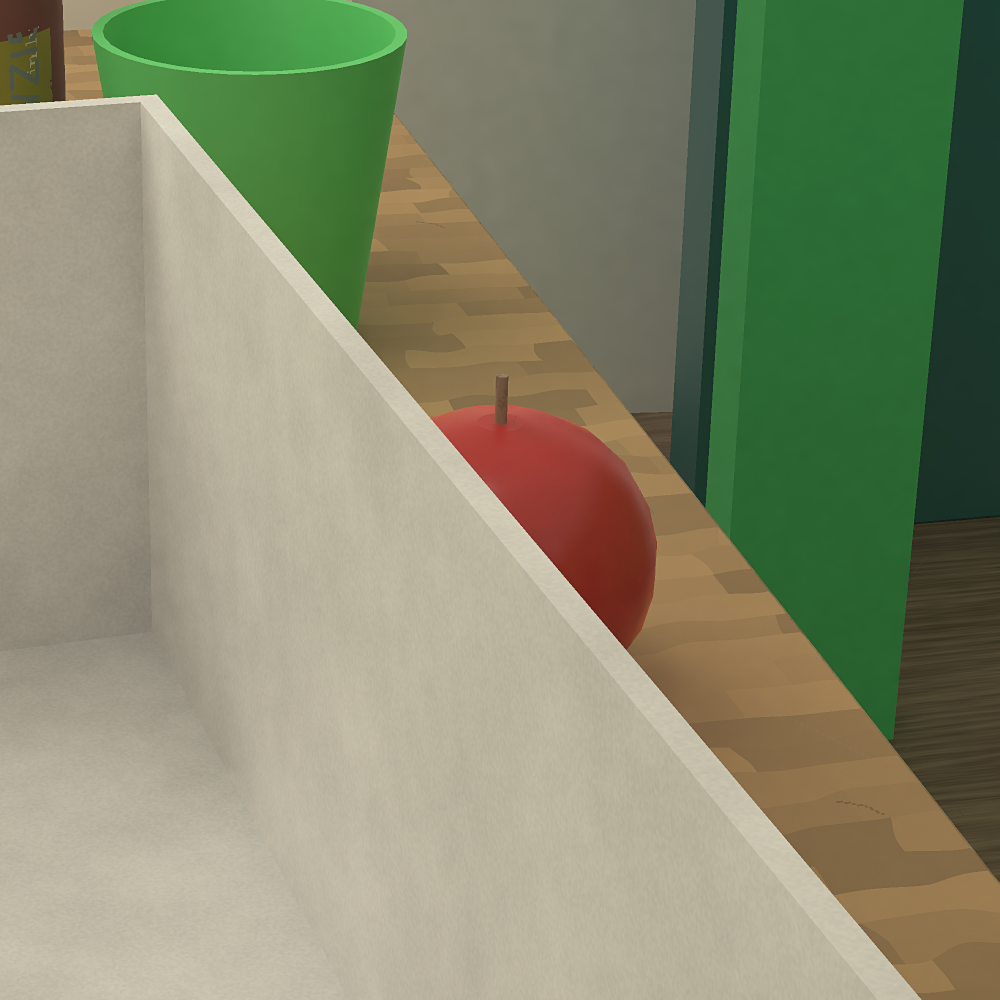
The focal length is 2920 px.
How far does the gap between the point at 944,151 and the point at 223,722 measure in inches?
63.98

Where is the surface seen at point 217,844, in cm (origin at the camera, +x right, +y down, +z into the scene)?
(-5.3, 6.4, 54.6)

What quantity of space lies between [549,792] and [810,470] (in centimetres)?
183.0

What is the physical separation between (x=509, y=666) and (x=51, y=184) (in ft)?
0.716

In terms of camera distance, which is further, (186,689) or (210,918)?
(186,689)

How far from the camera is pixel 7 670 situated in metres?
0.607

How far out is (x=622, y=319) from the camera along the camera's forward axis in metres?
2.893

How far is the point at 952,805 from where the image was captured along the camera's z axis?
88.09 inches

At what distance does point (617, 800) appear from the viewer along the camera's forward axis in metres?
0.363

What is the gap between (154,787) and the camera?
1.852 ft

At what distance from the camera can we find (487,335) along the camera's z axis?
2.624 ft

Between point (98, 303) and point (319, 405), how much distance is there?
129 mm

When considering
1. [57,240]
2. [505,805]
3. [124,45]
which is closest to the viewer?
[505,805]

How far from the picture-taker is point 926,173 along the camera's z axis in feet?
6.973

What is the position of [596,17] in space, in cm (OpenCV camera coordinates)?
(9.1, -45.6, 276.2)

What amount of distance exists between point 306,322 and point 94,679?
0.152 metres

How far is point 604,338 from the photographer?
9.510ft

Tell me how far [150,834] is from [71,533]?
0.281ft

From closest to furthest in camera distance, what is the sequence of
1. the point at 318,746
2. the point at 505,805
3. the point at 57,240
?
the point at 505,805 < the point at 318,746 < the point at 57,240

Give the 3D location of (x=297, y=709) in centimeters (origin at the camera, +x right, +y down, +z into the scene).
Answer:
(-3.5, 3.7, 51.2)

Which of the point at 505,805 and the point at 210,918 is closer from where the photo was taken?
the point at 505,805

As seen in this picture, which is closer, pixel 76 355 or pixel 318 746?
pixel 318 746

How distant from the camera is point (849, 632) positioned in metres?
2.270
